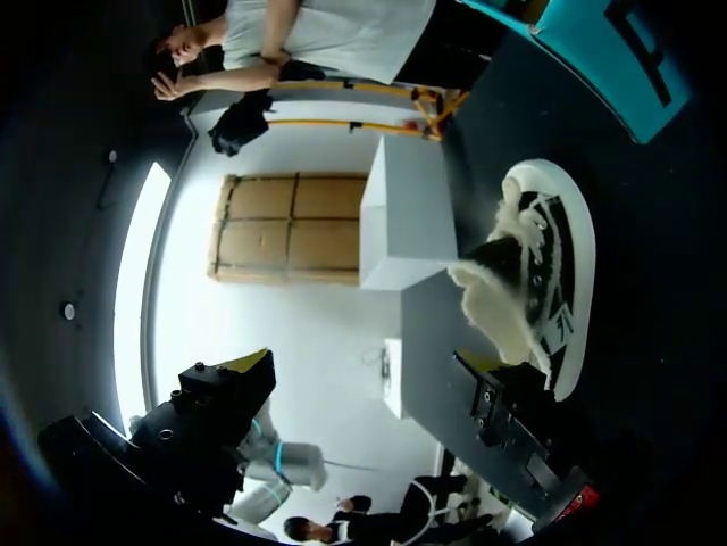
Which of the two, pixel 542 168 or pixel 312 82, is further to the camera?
pixel 312 82

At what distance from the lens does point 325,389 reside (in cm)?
146.1

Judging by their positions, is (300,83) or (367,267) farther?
(300,83)

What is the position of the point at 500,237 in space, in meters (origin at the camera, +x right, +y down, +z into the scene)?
(0.123, -0.028, 0.188)

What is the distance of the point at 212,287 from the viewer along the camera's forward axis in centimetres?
151.6

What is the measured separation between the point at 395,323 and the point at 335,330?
1.335 ft

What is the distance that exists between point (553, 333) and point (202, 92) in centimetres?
309.4

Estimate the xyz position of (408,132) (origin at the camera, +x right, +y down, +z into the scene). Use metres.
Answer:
(0.306, -0.914, 1.404)

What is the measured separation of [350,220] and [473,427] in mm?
1424

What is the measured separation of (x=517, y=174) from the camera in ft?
0.63

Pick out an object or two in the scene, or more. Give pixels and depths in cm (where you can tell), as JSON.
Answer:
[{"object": "shoebox wall", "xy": [613, 46]}, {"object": "shoe", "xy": [536, 273], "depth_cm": 15.0}]

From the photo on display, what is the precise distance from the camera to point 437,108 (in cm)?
168.9

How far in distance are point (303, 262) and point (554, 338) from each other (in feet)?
4.80

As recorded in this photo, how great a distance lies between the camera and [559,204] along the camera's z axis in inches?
6.02

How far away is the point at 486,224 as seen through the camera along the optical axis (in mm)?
338

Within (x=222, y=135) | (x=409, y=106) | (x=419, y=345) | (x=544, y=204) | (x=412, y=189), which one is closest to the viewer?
(x=544, y=204)

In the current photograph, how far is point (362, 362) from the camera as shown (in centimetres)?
152.5

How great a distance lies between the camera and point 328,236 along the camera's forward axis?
1.55m
